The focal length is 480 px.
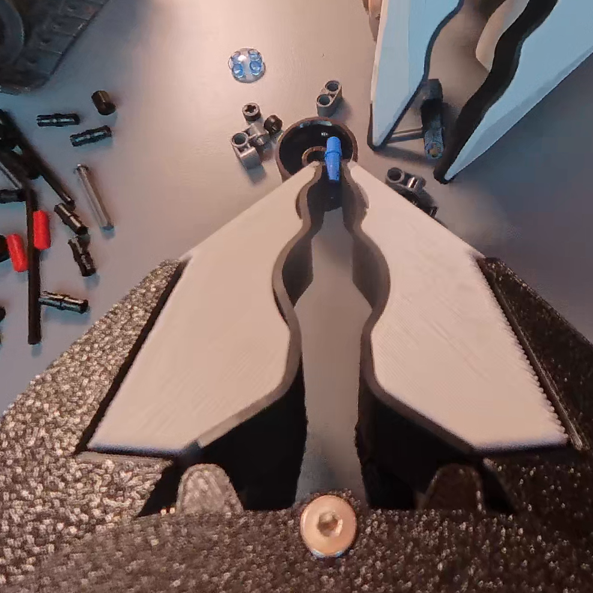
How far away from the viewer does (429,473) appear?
0.07 meters

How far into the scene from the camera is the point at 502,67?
143 mm

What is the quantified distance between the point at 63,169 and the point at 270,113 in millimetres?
89

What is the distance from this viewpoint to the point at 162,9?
0.23 meters

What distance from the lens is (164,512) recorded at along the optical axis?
66 millimetres

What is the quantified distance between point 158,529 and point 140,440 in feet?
0.05

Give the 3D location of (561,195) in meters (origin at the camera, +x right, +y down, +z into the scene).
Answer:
(0.102, -0.040, 0.173)

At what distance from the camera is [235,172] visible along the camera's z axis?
0.641 ft

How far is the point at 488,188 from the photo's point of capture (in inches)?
7.02

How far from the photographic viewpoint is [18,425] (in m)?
0.07

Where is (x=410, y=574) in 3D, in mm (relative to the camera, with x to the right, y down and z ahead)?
(12, 27, 53)

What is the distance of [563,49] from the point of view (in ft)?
0.44

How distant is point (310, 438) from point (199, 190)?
103 millimetres

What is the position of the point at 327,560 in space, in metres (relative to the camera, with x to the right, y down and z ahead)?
(0.004, 0.026, 0.055)

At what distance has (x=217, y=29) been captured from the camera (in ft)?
0.72

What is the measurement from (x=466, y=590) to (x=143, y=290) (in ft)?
0.23
